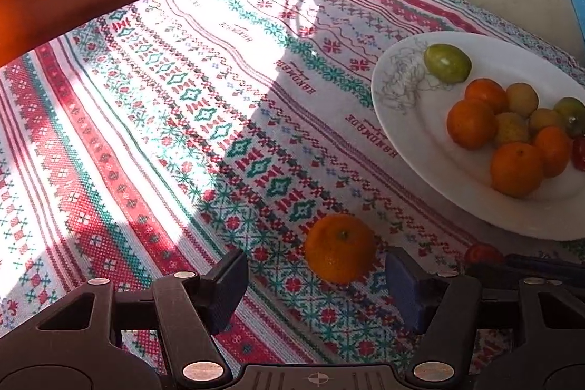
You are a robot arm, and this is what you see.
From the camera's view, to reach the white plate seen at column 572, row 206, which way must the orange fruit seen at column 340, row 246 travel horizontally?
Answer: right
Hey, can you tell me if the orange fruit seen at column 340, row 246 is wider than 70 millimetres? Return a boolean.
Answer: false
